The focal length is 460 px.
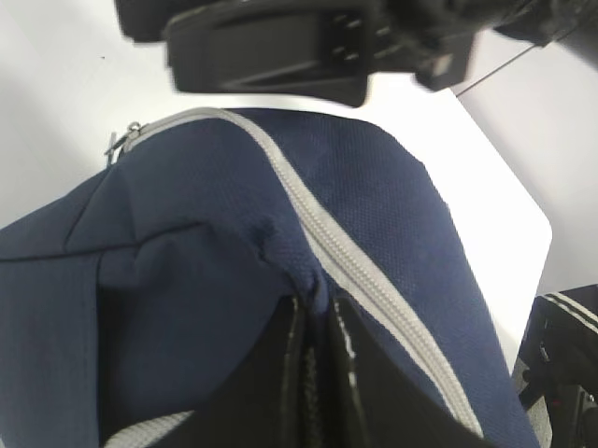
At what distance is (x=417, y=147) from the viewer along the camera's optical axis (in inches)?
23.68

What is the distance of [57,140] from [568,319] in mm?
1179

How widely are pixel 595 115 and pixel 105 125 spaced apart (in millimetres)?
640

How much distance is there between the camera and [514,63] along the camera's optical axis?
67.6 cm

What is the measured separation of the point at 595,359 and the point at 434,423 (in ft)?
4.04

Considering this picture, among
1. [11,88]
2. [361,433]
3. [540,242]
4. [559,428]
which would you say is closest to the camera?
[361,433]

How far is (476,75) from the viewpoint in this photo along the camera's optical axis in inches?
28.13

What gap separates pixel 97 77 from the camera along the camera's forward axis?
379 millimetres

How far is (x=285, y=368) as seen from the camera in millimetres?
82

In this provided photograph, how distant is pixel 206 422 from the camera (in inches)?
2.64

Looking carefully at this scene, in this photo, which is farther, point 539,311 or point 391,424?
point 539,311

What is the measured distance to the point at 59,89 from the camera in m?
0.36

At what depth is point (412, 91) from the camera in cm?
64.6

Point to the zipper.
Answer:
(374, 281)

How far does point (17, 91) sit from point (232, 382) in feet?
1.14

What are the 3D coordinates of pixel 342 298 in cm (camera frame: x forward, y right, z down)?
(11.4, 1.1, 2.2)

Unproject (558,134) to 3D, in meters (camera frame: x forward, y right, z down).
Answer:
(0.693, 0.387, -0.111)

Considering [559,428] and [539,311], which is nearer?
[559,428]
